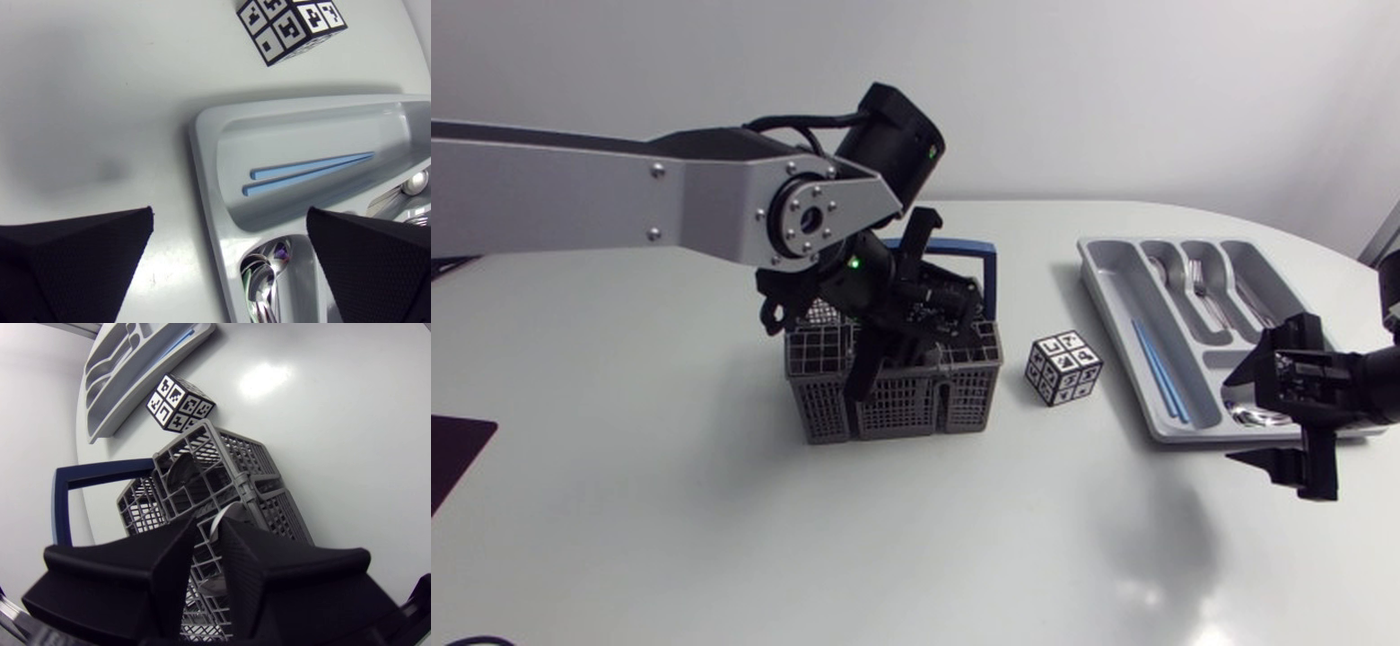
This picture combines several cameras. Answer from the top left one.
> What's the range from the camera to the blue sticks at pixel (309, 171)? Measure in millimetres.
About 212mm from the camera.
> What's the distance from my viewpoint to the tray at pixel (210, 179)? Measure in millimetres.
It's roughly 148mm from the lens.
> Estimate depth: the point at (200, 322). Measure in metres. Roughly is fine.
The camera is 0.17m from the point at (200, 322).
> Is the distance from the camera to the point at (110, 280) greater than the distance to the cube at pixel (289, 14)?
no
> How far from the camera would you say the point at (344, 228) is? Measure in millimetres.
70mm or so.
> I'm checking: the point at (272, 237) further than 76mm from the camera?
yes
